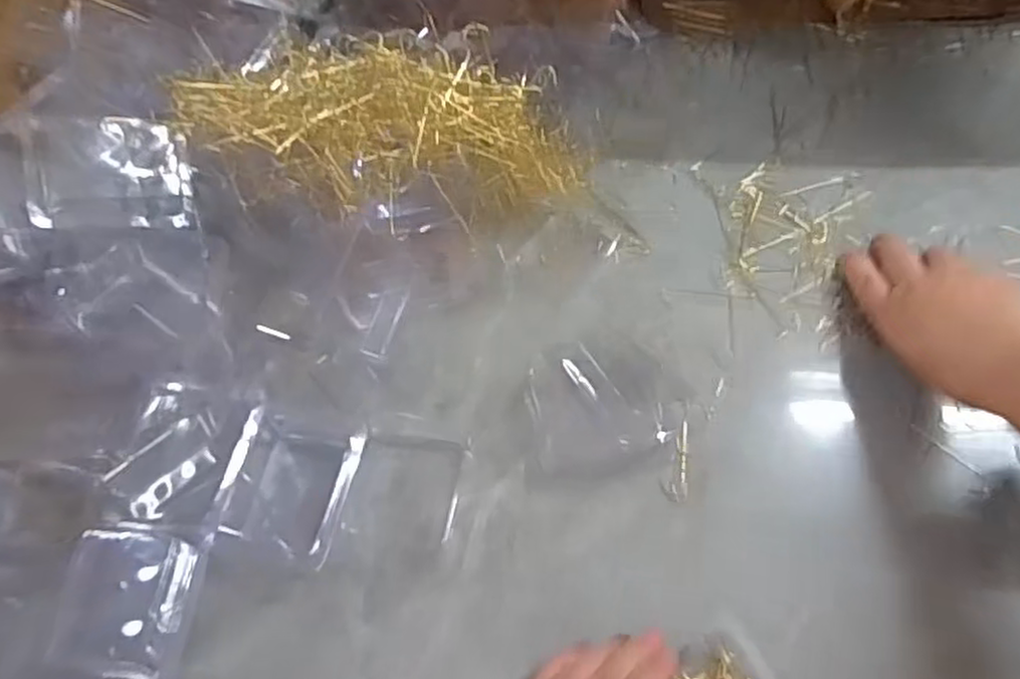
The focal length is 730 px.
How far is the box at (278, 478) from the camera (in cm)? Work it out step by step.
Endpoints: (306, 422), (257, 552)
Real size: about 8.2 cm
Size in pixels = sqrt((306 - 257)^2 + (552 - 422)^2) = 139 px
Depth = focal length * real size / size in pixels = 730 * 8.2 / 139 = 43.1 cm
